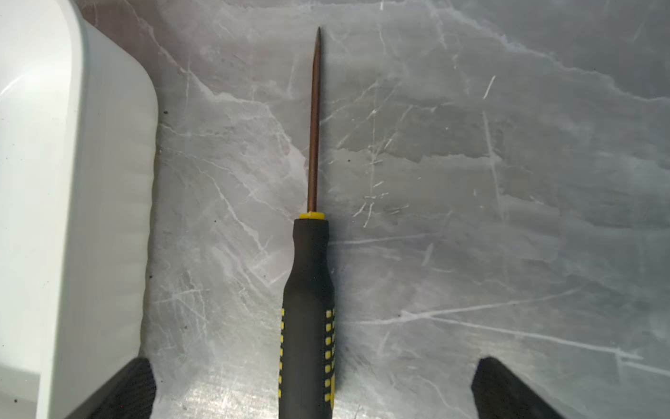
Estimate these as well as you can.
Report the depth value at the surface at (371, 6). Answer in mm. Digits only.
173

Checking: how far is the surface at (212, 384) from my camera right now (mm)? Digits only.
182

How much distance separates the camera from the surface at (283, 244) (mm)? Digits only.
178

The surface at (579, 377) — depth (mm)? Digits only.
150

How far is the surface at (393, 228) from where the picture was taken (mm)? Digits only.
167

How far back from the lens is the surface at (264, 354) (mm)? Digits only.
178

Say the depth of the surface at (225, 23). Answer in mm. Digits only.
190

